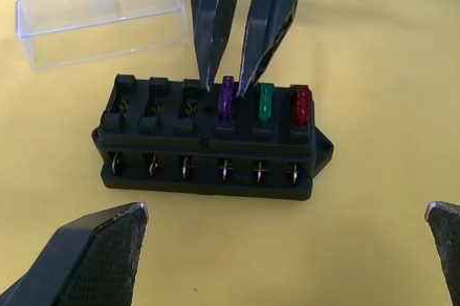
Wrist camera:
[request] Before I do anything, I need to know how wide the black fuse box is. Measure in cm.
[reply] 5 cm
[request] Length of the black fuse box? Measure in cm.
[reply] Looks like 11 cm.
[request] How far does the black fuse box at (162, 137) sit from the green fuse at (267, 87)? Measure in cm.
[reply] I'd say 5 cm.
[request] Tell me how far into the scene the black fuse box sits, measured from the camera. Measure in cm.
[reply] Depth: 17 cm.
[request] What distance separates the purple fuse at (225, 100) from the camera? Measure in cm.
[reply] About 17 cm.
